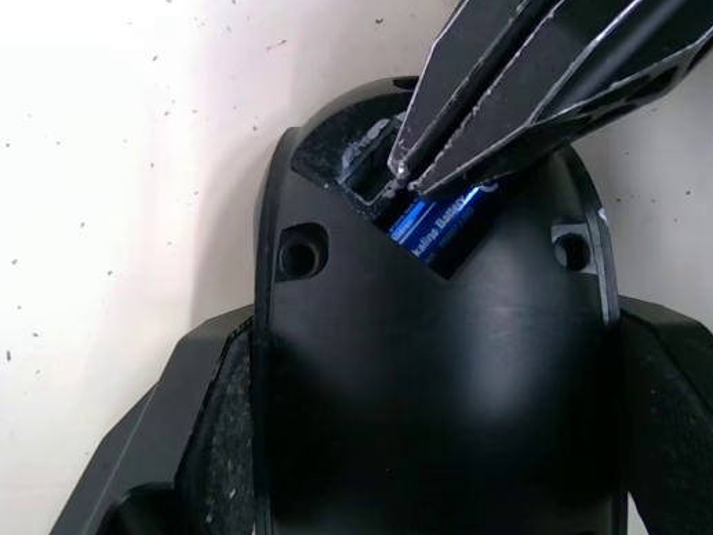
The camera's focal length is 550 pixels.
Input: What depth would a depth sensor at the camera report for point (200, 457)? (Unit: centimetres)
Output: about 6.2 cm
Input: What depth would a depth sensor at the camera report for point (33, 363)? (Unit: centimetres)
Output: about 10.7 cm
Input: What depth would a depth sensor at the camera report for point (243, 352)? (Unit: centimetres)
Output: about 8.2 cm
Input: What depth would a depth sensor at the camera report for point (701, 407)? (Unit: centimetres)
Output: about 6.2 cm
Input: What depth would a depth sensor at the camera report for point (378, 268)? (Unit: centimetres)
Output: about 8.1 cm
